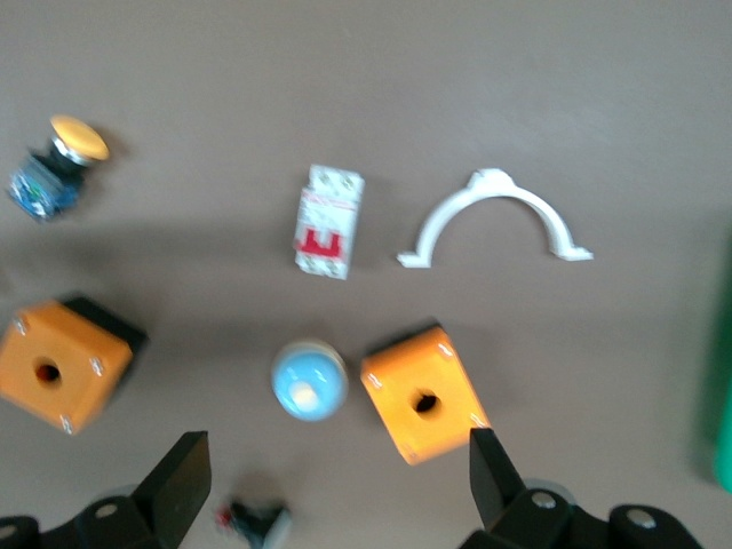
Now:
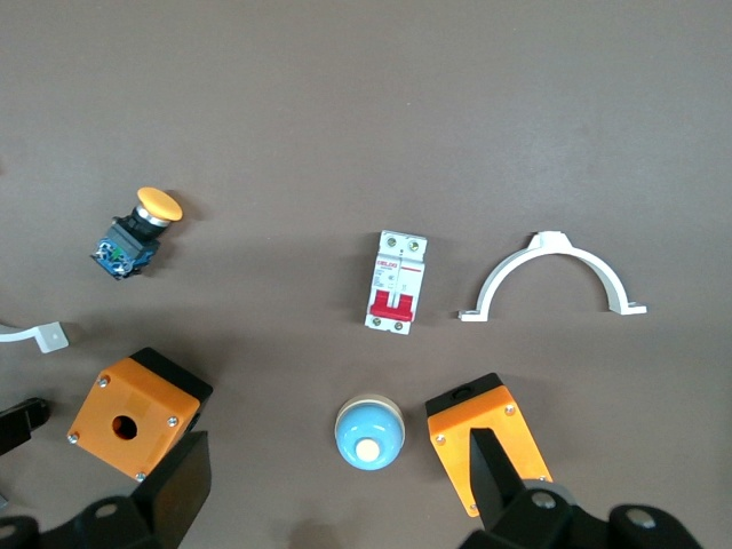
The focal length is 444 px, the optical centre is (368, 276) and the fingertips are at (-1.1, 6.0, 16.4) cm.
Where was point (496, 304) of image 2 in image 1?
[437, 247]
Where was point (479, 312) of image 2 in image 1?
[419, 255]
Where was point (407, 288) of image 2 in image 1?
[342, 228]
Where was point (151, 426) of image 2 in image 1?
[79, 374]
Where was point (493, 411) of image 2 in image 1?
[431, 357]
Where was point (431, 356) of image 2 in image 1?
[370, 300]
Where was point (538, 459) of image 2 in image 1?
[475, 405]
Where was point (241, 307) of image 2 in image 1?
[172, 248]
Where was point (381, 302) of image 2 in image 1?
[313, 242]
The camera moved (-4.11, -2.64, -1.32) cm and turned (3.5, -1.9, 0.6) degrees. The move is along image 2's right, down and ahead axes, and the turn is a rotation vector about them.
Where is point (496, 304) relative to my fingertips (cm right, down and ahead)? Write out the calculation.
Same point in image 1: (437, 247)
Lens distortion: small
With the camera's turn undone = (437, 247) rotated by (-3.5, 1.9, -0.6) degrees = (452, 273)
Parallax in x = 452 - 496 = -44 px
Pixels from centre = 452 - 368 = 84 px
Depth = (focal length · move right - pixels from centre · move ahead) / parallax = (444 · (-4.11) - 84 · (-1.32)) / (-44) = (-1824.84 - (-110.88)) / (-44) = -1713.96 / (-44) = 39.0 cm
Right of the camera = (x - centre x) · depth / focal length = (496 - 368) · 39.0 / 444 = 11.2 cm
Down from the camera = (y - centre y) · depth / focal length = (304 - 276) · 39.0 / 444 = 2.5 cm
From the fingertips = (right, down, depth) - fingertips = (11.2, 2.5, 39.0) - (-1.1, 6.0, 16.4) = (12.3, -3.5, 22.6) cm
Would the fingertips close on that exact spot? no
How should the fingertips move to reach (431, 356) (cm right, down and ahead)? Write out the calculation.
Same point in image 1: (370, 300)
Lens distortion: small
With the camera's turn undone = (370, 300) rotated by (-3.5, 1.9, -0.6) degrees = (385, 327)
Parallax in x = 385 - 431 = -46 px
Pixels from centre = 385 - 368 = 17 px
Depth = (focal length · move right - pixels from centre · move ahead) / parallax = (444 · (-4.11) - 17 · (-1.32)) / (-46) = (-1824.84 - (-22.44)) / (-46) = -1802.4 / (-46) = 39.2 cm
Right of the camera = (x - centre x) · depth / focal length = (431 - 368) · 39.2 / 444 = 5.6 cm
Down from the camera = (y - centre y) · depth / focal length = (356 - 276) · 39.2 / 444 = 7.1 cm
From the fingertips = (right, down, depth) - fingertips = (5.6, 7.1, 39.2) - (-1.1, 6.0, 16.4) = (6.7, 1.1, 22.8) cm
Would the fingertips close on that exact spot? no
